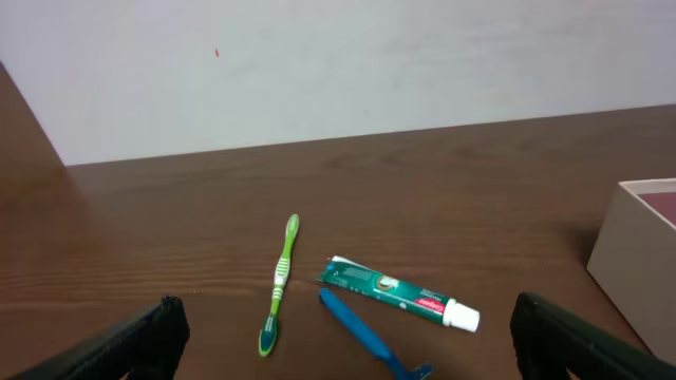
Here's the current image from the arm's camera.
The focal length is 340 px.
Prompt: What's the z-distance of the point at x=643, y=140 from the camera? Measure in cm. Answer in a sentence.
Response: The depth of the point at x=643, y=140 is 48.8 centimetres.

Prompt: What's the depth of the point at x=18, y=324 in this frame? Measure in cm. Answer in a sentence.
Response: From the viewpoint of this photo, the point at x=18, y=324 is 32.3 centimetres away.

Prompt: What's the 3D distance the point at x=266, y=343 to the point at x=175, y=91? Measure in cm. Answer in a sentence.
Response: As the crow flies, the point at x=266, y=343 to the point at x=175, y=91 is 46.3 centimetres.

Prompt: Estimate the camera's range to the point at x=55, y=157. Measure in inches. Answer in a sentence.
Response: The depth of the point at x=55, y=157 is 24.7 inches.

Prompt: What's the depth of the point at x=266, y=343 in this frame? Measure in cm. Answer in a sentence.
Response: The point at x=266, y=343 sits 26.7 centimetres from the camera.

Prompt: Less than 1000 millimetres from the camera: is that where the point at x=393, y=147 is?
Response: yes

